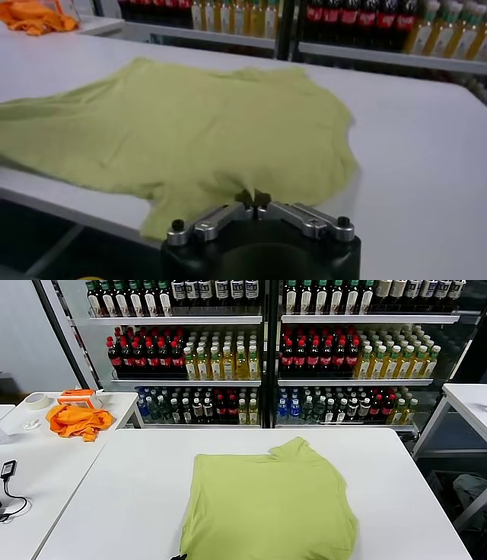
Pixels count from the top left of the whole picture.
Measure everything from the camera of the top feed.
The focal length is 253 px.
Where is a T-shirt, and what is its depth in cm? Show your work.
Pixel: (191, 129)
Opposite edges: (43, 173), (344, 104)
Apparent size = √((344 - 43)² + (173 - 104)²) = 309 px
Actual size ≈ 50.1 cm
Depth = focal length · actual size / apparent size = 253 · 50.1 / 309 = 41.0 cm
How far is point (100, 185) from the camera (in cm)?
30.6
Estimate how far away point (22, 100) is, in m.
0.445
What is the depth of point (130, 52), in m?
0.722
